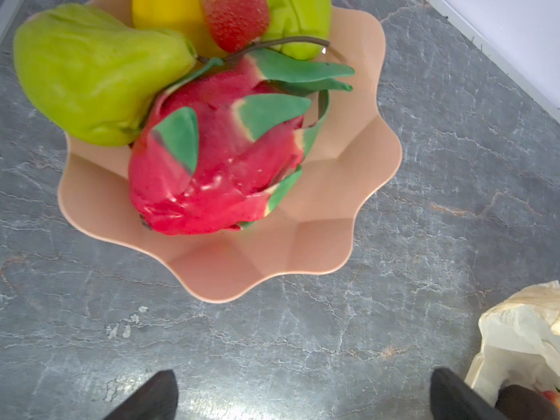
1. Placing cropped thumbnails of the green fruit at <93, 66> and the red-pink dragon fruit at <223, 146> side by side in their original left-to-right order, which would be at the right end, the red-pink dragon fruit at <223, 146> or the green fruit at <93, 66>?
the red-pink dragon fruit
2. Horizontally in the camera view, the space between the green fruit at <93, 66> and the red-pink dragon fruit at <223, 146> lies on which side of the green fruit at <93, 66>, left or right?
right
